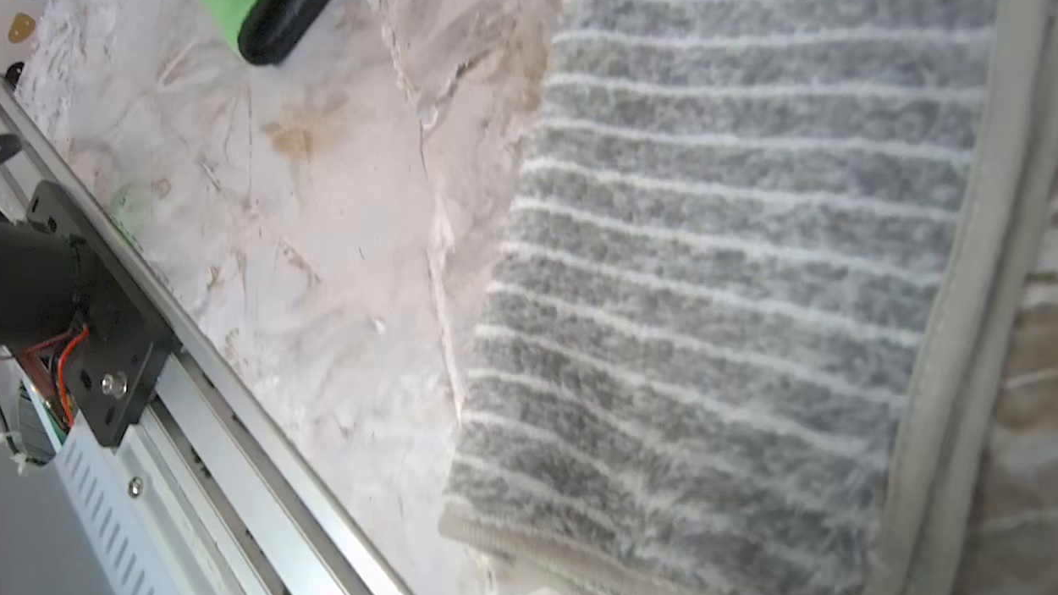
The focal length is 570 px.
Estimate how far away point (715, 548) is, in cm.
14.7
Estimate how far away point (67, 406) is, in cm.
31.8
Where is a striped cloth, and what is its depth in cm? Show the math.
Location: (752, 152)
Edge pixels: (526, 152), (948, 258)
Size in the image = √((948 - 526)² + (258 - 152)²) = 435 px
True size ≈ 11.4 cm
Depth = focal length × true size / size in the image = 570 × 11.4 / 435 = 14.9 cm
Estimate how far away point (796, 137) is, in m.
0.147
